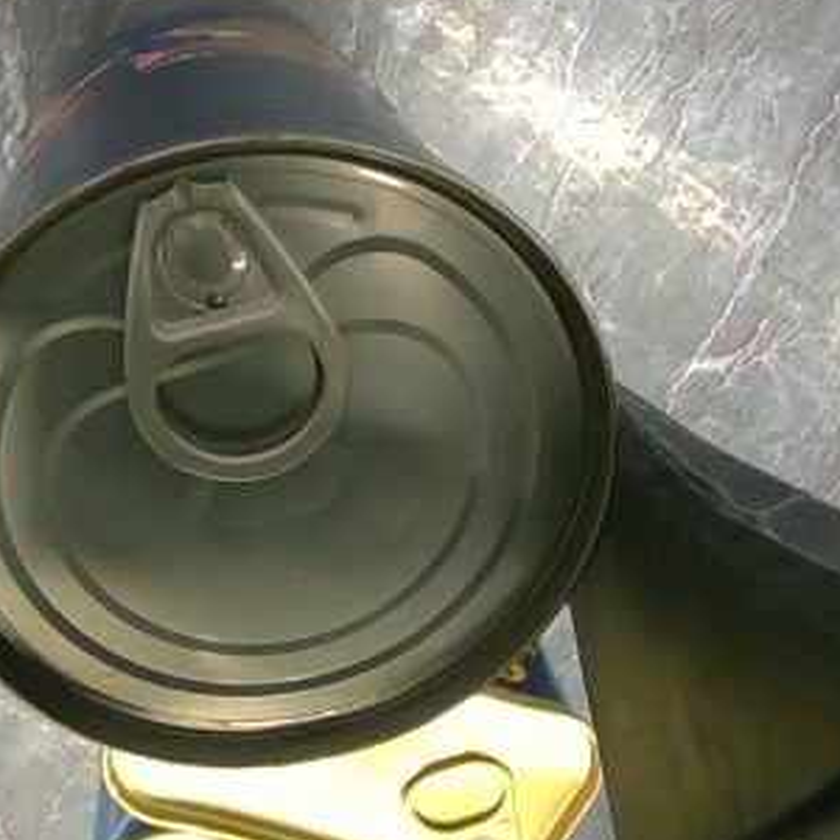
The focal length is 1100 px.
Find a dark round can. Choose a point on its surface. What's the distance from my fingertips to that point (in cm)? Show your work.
Where the fingertips would meet: pixel (271, 401), depth ~ 14.9 cm
Dark round can: pixel (264, 407), depth ~ 11.7 cm
Ahead = object depth - fingertip depth = 11.7 - 14.9 = -3.2 cm
Right of the fingertips ~ 0.0 cm
Down from the fingertips ~ -0.3 cm
Distance = sqrt(ahead**2 + right**2 + down**2) = sqrt((-3.2)**2 + 0.0**2 + (-0.3)**2) = 3.2 cm
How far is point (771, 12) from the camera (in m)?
0.22
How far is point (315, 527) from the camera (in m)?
0.12
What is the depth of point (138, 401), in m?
0.11
